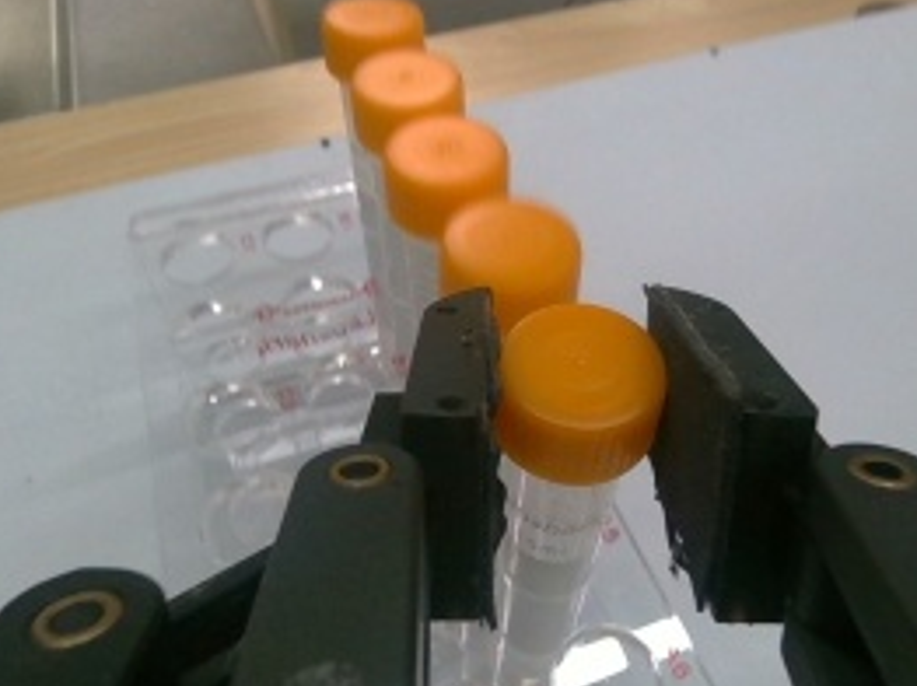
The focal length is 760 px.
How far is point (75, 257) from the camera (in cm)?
28.1
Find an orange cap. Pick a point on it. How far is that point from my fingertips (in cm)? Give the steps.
Where the fingertips would meet: pixel (560, 356), depth ≈ 11.2 cm
Orange cap: pixel (582, 362), depth ≈ 8.8 cm
Forward = object depth - fingertip depth = 8.8 - 11.2 = -2.4 cm
Right of the fingertips ≈ 0.0 cm
Down from the fingertips ≈ 0.0 cm
Total distance = sqrt(forward^2 + right^2 + down^2) = sqrt((-2.4)^2 + 0.0^2 + 0.0^2) = 2.4 cm
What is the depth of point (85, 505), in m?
0.216
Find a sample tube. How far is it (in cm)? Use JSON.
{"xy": [446, 148], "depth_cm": 12.4}
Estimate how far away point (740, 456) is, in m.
0.075
